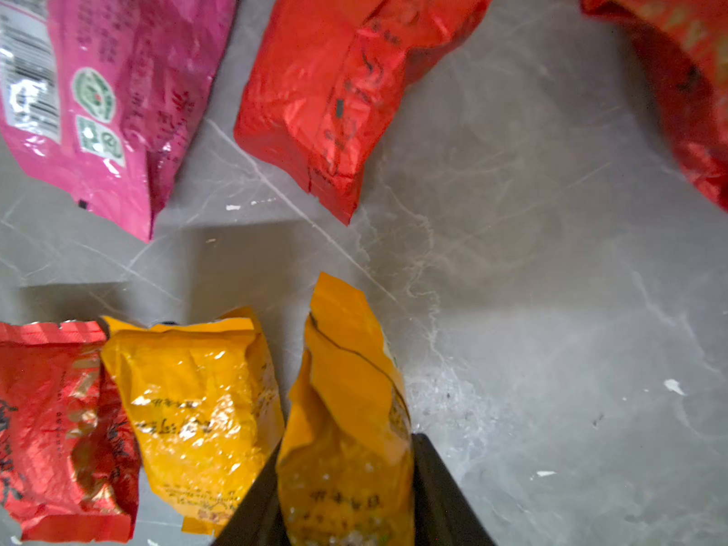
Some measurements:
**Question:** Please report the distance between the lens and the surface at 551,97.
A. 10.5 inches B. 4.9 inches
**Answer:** B

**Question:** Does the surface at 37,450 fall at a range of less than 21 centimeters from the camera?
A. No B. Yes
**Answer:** B

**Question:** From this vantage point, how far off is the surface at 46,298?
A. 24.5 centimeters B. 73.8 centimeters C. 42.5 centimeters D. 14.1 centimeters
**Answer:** D

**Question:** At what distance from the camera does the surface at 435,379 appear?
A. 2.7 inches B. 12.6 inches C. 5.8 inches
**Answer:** C

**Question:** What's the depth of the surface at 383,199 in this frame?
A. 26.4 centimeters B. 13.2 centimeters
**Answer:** B

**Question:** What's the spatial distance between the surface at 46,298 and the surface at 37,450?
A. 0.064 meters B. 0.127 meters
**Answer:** A

